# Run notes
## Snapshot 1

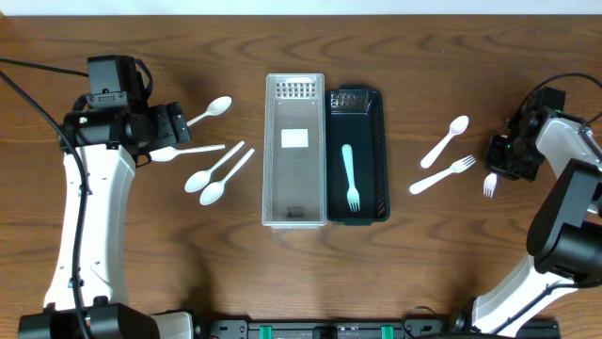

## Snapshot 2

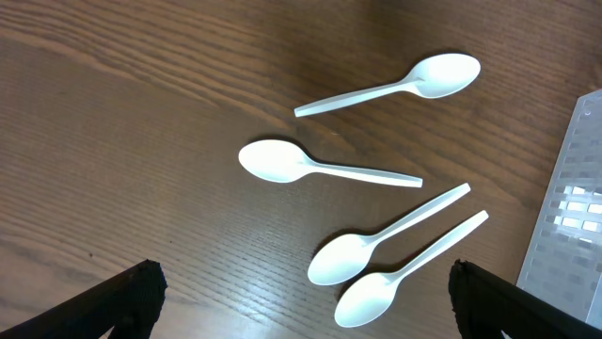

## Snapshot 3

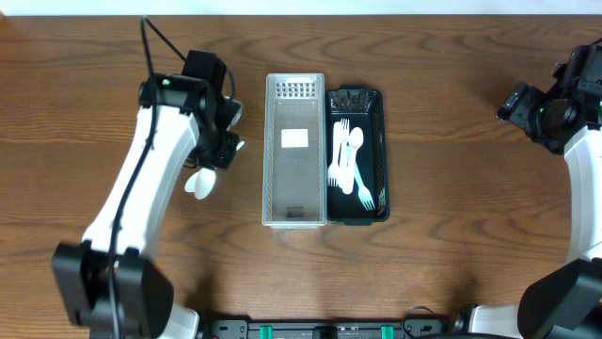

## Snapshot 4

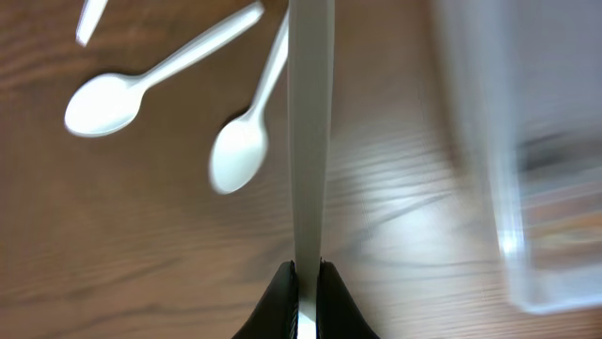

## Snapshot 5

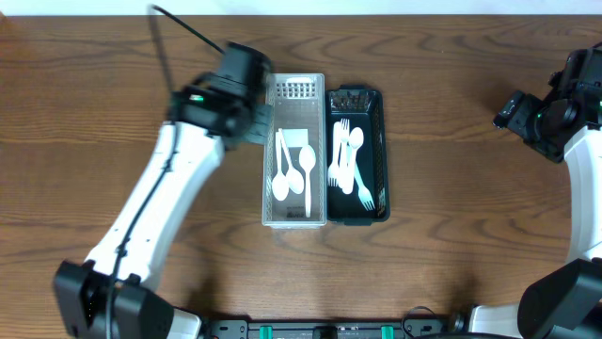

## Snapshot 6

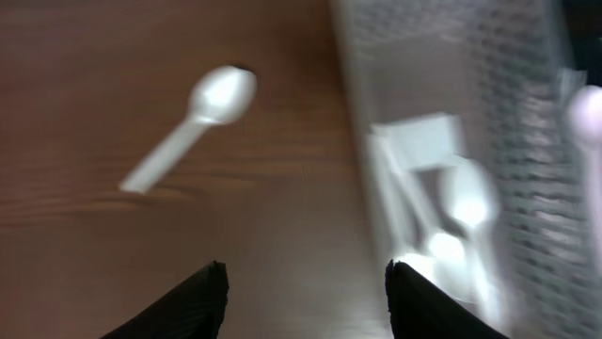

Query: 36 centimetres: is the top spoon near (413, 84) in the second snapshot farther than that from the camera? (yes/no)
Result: No.
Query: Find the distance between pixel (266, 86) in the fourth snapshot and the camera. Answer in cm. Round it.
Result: Maybe 22 centimetres.
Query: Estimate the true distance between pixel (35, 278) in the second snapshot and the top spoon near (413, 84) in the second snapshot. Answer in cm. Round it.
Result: Around 40 centimetres.
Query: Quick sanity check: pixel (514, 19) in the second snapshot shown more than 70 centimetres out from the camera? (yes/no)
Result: No.
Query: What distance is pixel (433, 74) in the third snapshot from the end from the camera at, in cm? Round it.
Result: About 21 centimetres from the camera.
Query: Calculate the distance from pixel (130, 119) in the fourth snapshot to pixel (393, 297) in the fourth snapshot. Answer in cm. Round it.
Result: Approximately 28 centimetres.
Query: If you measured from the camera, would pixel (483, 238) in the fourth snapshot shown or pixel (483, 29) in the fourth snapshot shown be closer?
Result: That would be pixel (483, 29) in the fourth snapshot shown.
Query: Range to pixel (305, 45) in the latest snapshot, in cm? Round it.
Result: Close to 29 centimetres.
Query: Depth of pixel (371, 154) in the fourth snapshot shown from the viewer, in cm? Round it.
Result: The camera is 24 centimetres from pixel (371, 154) in the fourth snapshot shown.
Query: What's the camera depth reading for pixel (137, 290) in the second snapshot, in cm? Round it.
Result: Pixel (137, 290) in the second snapshot sits about 8 centimetres away.
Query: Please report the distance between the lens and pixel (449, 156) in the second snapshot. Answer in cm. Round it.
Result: It's roughly 28 centimetres from the lens.
